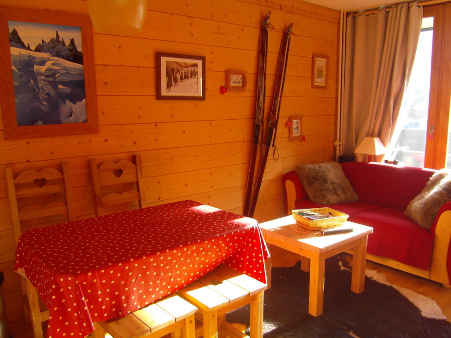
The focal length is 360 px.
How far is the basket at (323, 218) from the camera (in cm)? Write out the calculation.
Edge pixels: (295, 220), (348, 216)
Actual span ≈ 39.0 cm
Span in the image = √((348 - 295)² + (220 - 216)²) = 53 px
Distance from the camera = focal length × actual span / span in the image = 360 × 39.0 / 53 = 264.9 cm
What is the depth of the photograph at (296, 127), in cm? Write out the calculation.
Edge pixels: (294, 114), (295, 140)
Actual span ≈ 25.8 cm
Span in the image = √((295 - 294)² + (140 - 114)²) = 26 px
Distance from the camera = focal length × actual span / span in the image = 360 × 25.8 / 26 = 357.2 cm
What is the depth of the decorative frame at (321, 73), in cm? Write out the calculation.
Edge pixels: (320, 55), (319, 88)
Actual span ≈ 35.0 cm
Span in the image = √((320 - 319)² + (88 - 55)²) = 33 px
Distance from the camera = focal length × actual span / span in the image = 360 × 35.0 / 33 = 381.8 cm
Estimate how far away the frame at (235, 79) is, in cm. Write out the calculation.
Edge pixels: (225, 80), (246, 80)
Actual span ≈ 18.9 cm
Span in the image = 246 - 225 = 21 px
Distance from the camera = focal length × actual span / span in the image = 360 × 18.9 / 21 = 324.0 cm
